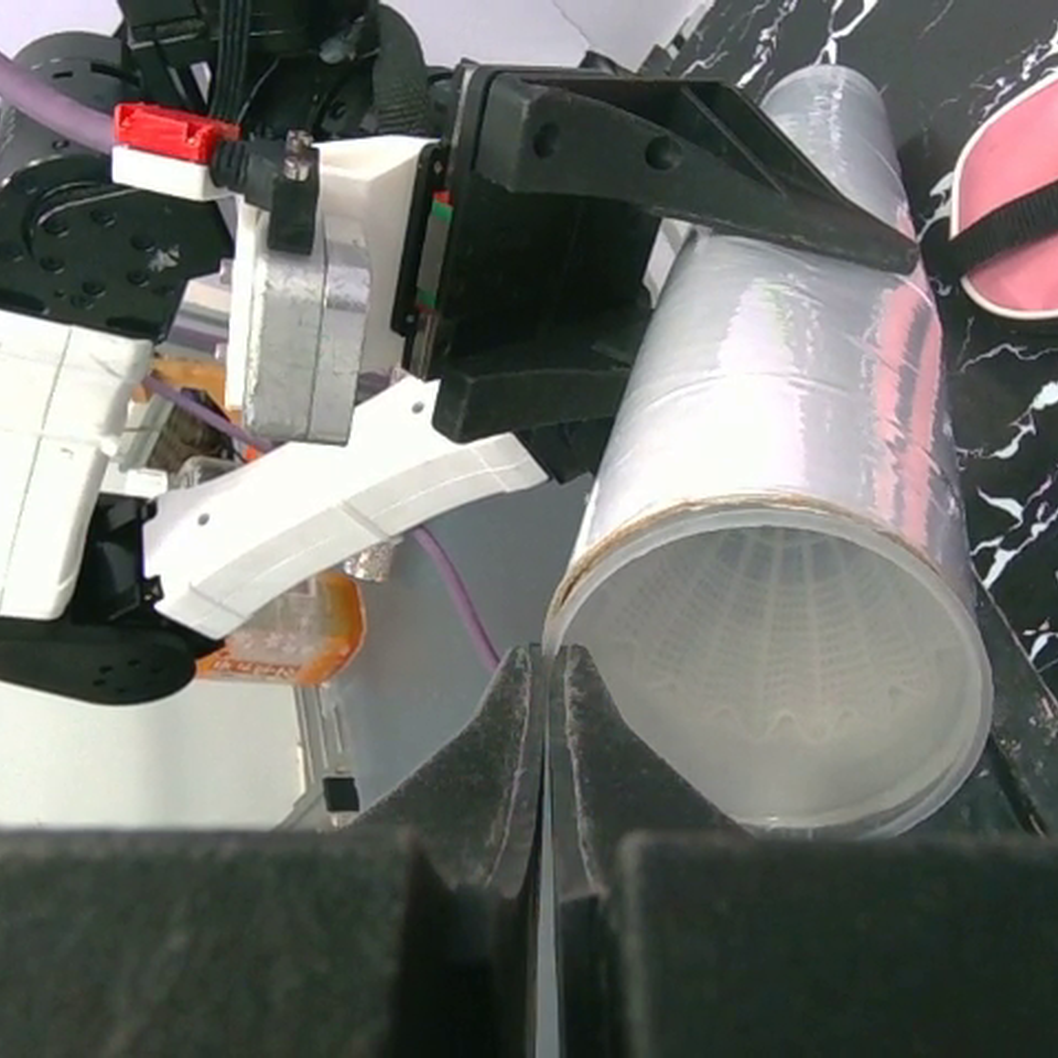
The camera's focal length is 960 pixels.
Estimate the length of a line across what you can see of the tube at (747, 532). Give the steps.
Real span ~ 6.1 cm
Edges: (590, 504), (970, 572)
Span in pixels = sqrt((970 - 590)**2 + (572 - 504)**2) = 386 px
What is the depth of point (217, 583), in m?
0.45
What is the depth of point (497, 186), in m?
0.23
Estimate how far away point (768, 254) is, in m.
0.24
